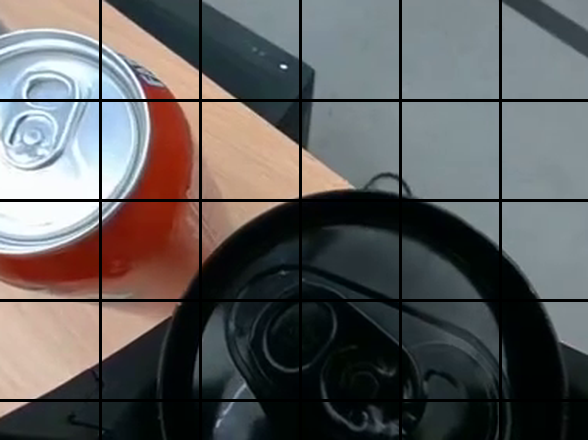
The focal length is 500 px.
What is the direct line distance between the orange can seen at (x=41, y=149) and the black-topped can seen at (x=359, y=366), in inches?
3.5 inches
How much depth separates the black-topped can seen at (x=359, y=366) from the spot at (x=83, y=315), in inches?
6.0 inches
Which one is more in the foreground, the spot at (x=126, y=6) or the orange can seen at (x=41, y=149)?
The orange can seen at (x=41, y=149)
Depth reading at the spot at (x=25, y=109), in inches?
4.6 inches
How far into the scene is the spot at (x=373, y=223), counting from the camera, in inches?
3.2 inches
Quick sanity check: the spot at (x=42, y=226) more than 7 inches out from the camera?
No
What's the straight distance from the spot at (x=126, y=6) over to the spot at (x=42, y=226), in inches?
35.3 inches
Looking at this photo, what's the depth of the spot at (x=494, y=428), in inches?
2.8 inches
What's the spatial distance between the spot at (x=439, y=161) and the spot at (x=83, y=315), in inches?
48.4 inches
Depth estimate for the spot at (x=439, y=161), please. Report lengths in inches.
52.7 inches
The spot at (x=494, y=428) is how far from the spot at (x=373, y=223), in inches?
1.4 inches
